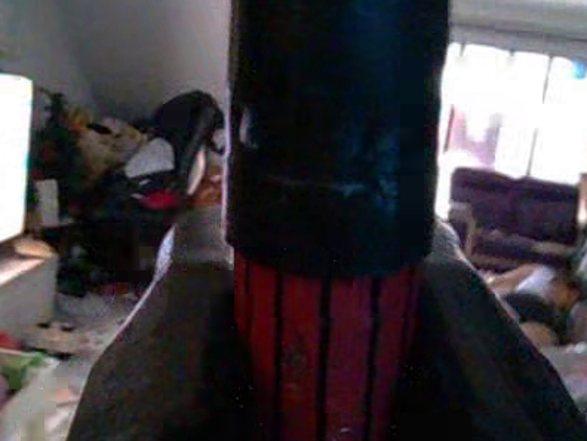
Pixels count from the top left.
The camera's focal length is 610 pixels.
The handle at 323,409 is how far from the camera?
6.3 cm
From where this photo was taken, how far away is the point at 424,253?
6.1 cm
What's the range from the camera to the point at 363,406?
6.3 cm
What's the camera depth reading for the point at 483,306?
6.7 cm
